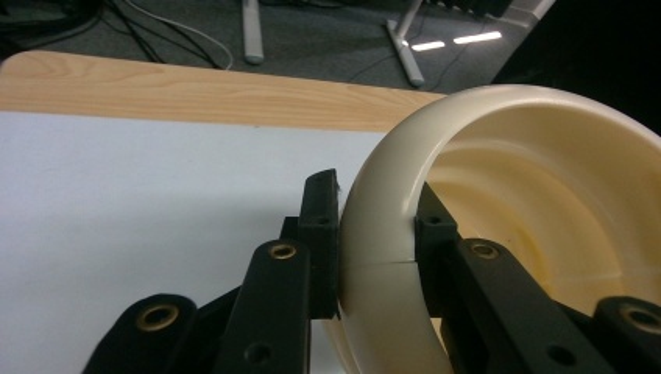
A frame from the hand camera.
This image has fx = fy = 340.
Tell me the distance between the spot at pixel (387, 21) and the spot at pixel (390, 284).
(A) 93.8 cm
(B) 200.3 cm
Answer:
(B) 200.3 cm
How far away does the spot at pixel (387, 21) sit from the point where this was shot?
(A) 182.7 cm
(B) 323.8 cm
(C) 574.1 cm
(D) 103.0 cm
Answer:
(A) 182.7 cm
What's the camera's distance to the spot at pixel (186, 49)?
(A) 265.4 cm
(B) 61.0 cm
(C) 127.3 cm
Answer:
(C) 127.3 cm
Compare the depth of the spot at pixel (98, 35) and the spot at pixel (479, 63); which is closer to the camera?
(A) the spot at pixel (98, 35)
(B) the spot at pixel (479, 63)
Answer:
(A) the spot at pixel (98, 35)
